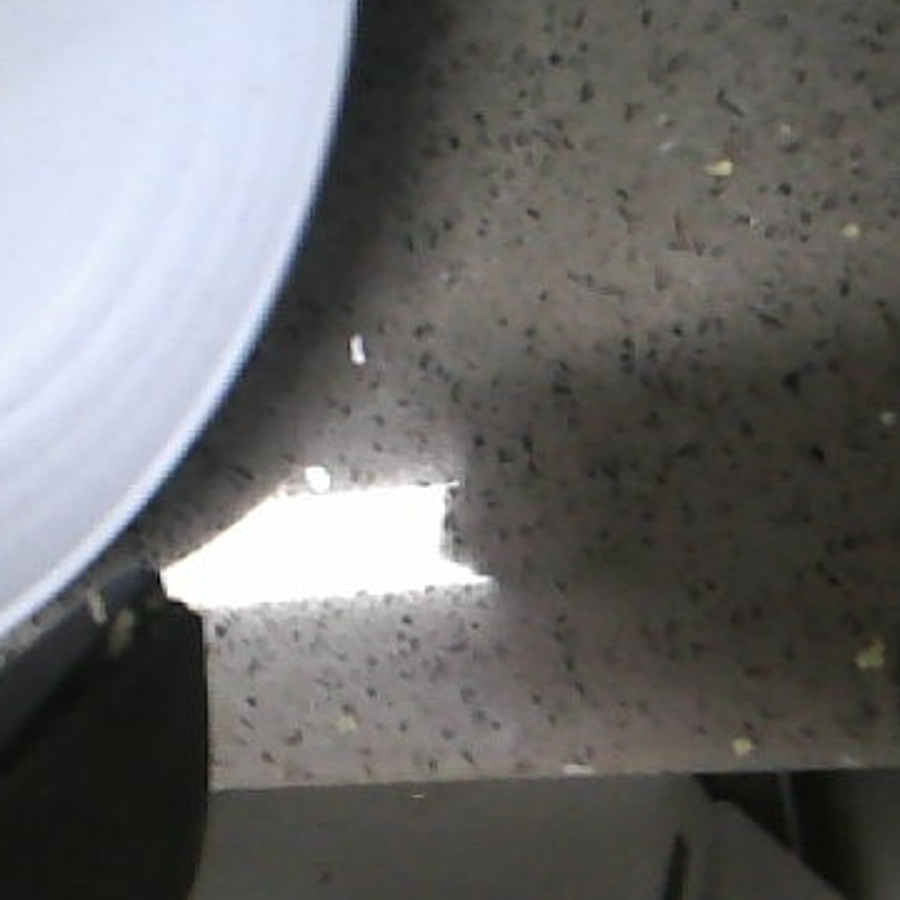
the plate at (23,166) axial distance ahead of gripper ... 9.3cm
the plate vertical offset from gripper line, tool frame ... up: 2.4cm
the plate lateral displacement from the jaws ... left: 8.2cm
